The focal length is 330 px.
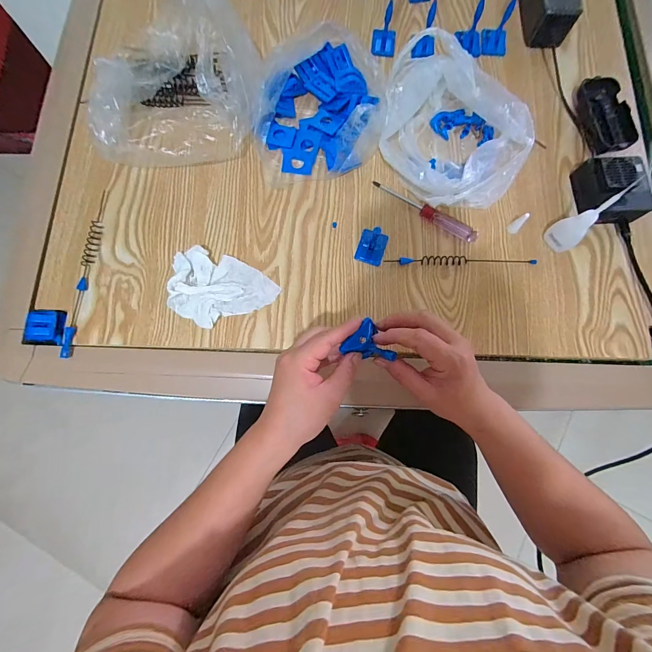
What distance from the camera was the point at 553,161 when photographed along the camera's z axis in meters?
0.46

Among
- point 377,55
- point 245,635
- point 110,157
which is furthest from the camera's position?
point 377,55

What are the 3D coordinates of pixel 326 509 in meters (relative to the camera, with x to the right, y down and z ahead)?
(0.001, 0.173, 0.308)

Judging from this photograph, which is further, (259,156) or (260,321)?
(259,156)

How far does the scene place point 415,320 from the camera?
0.30 m

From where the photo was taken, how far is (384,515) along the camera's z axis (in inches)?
12.39

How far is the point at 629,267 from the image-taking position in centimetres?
41.9

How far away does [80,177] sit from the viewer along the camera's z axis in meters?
0.45

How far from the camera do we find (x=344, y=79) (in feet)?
1.51

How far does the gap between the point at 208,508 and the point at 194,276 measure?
25.7cm

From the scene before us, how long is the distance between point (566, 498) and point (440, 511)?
0.12 meters

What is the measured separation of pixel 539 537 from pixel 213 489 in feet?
1.07

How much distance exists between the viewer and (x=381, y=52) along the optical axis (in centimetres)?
49.2

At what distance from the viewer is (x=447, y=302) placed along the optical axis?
1.349 feet

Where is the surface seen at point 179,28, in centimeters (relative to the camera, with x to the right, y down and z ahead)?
(-19.7, -40.1, 44.3)

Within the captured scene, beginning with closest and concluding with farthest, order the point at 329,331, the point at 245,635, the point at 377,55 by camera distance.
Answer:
the point at 245,635, the point at 329,331, the point at 377,55

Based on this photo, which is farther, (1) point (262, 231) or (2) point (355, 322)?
(1) point (262, 231)

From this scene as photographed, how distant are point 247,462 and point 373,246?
284 mm

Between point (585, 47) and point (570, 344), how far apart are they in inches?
18.27

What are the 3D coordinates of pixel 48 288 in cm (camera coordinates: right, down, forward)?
(-34.9, -4.6, 41.1)

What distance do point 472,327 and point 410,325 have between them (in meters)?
0.14

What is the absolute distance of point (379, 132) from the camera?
1.484 feet
